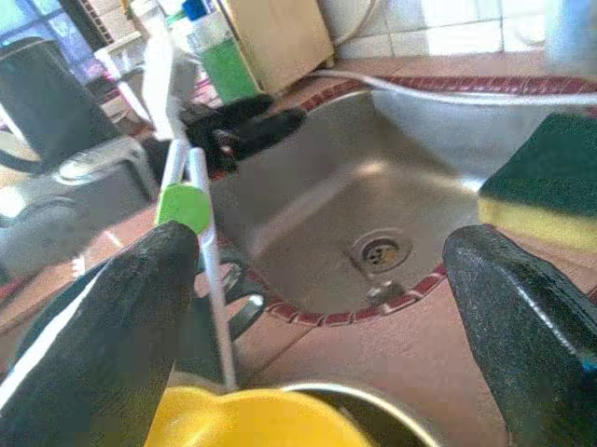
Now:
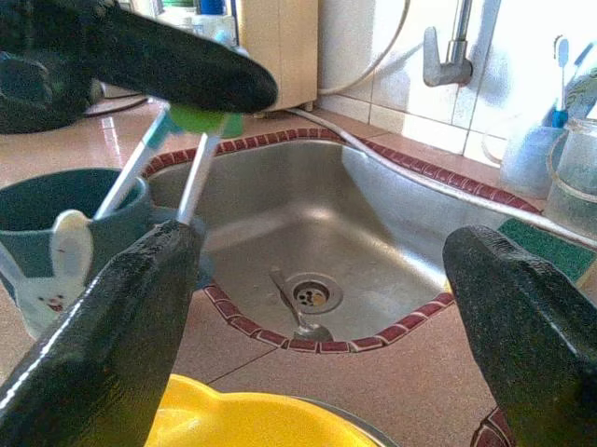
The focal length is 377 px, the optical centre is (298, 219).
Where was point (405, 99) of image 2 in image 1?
[420, 13]
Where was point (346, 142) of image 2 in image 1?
[372, 86]
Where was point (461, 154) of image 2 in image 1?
[500, 50]
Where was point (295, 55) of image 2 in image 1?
[295, 17]
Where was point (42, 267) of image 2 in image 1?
hidden
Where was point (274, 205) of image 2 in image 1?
[324, 174]
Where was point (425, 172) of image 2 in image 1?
[461, 88]
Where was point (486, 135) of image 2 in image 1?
[520, 17]
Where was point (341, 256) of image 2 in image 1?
[403, 204]
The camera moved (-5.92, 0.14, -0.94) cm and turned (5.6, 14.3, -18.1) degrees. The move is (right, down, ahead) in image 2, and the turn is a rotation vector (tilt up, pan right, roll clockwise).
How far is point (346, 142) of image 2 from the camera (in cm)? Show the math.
Same point in image 1: (372, 86)
Lens distortion: small
Without the rotation = (372, 86) rotated by (-5.6, -14.3, 18.1) degrees = (308, 142)
Shift in x = 308 − 346 = -38 px
Pixels from centre = 308 − 298 = 10 px
Depth = (focal length × move right − pixels from centre × move ahead) ÷ shift = (377 × (-5.92) − 10 × (-0.94)) ÷ (-38) = (-2231.84 − (-9.4)) ÷ (-38) = -2222.44 ÷ (-38) = 58.5 cm
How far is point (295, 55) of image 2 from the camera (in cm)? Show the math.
Same point in image 1: (295, 17)
Lens distortion: small
Without the rotation = (295, 17) rotated by (-5.6, -14.3, 18.1) degrees = (259, 54)
Shift in x = 259 − 295 = -36 px
Pixels from centre = 259 − 298 = -39 px
Depth = (focal length × move right − pixels from centre × move ahead) ÷ shift = (377 × (-5.92) − (-39) × (-0.94)) ÷ (-36) = (-2231.84 − 36.66) ÷ (-36) = -2268.5 ÷ (-36) = 63.0 cm
